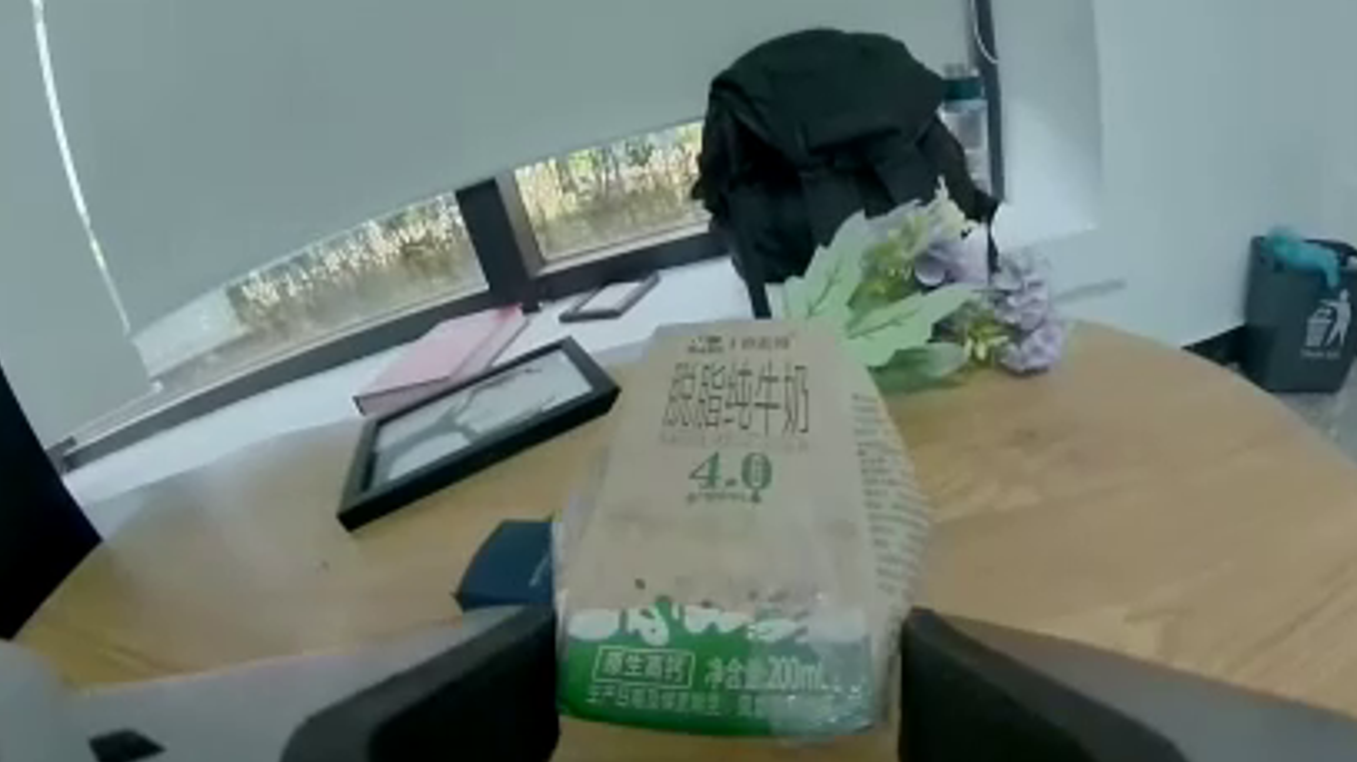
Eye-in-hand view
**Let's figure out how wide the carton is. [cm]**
Best guess: 7.6 centimetres.

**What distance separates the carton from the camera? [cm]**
Depth: 9.4 centimetres.

